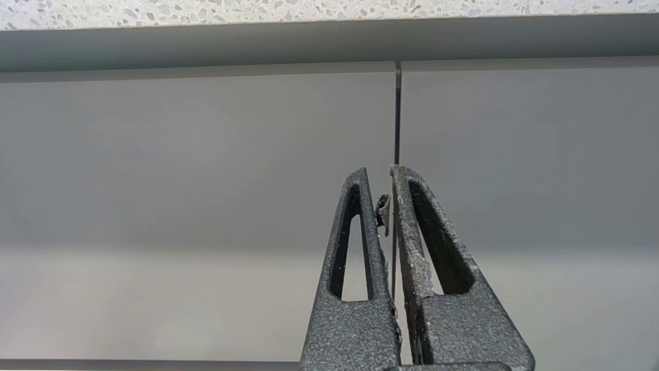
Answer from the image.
Compute the depth of the point at (88,236) in camera coordinates. (in mm) Answer in a sentence.
Answer: The camera sees the point at (88,236) at a depth of 362 mm.
Compute the depth of the point at (25,204) in camera coordinates. (in mm) Answer in a sentence.
Answer: The camera sees the point at (25,204) at a depth of 347 mm.
Compute the depth of the point at (186,359) in camera coordinates. (in mm) Answer in a sentence.
Answer: The camera sees the point at (186,359) at a depth of 418 mm.
